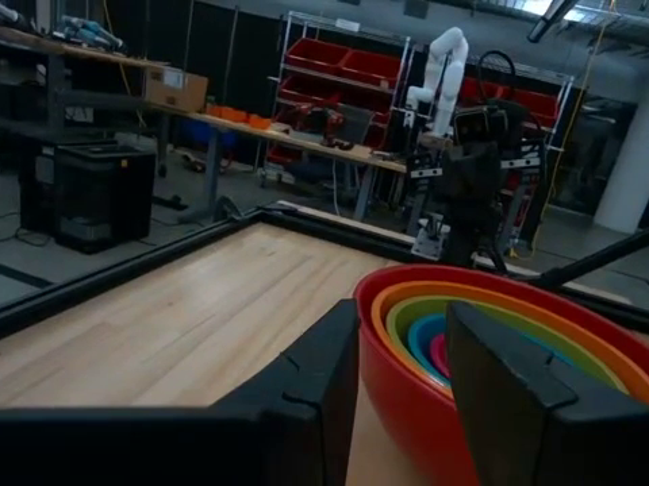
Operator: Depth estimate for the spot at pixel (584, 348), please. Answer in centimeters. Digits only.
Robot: 36.7
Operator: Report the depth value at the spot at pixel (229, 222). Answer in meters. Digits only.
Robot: 0.748
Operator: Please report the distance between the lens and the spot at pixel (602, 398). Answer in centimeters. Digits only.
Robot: 5.7
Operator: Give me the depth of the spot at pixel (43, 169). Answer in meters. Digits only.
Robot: 2.534
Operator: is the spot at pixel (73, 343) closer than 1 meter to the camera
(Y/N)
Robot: Y
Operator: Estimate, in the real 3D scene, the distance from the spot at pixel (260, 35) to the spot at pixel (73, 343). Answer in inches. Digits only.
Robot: 172.7
